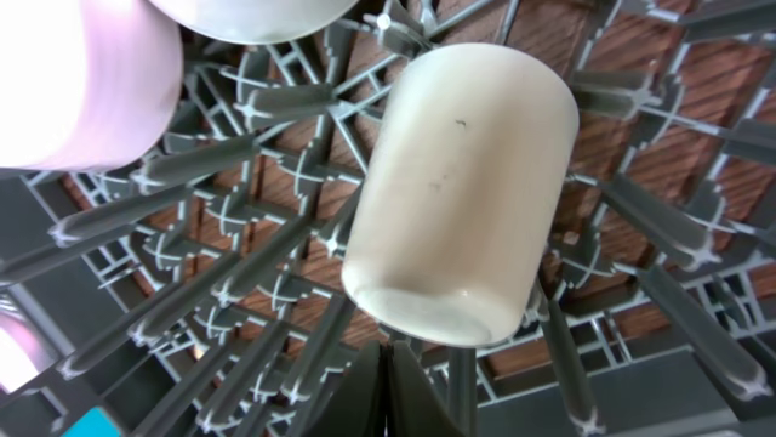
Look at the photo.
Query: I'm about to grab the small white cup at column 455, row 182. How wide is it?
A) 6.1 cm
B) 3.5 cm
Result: A) 6.1 cm
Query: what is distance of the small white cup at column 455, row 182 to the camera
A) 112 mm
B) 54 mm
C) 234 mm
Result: A) 112 mm
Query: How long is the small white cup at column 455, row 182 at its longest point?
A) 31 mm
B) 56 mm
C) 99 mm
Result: C) 99 mm
